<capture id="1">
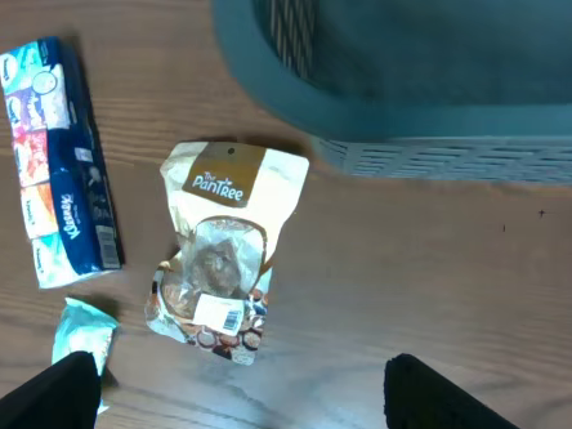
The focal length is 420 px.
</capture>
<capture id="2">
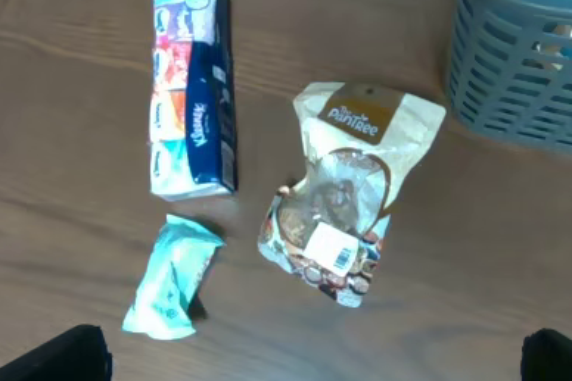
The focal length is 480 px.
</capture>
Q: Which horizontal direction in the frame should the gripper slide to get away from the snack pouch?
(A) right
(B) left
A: B
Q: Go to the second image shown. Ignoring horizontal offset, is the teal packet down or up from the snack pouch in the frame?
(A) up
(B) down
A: B
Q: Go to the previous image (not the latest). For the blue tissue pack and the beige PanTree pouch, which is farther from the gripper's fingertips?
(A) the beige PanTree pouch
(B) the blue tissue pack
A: B
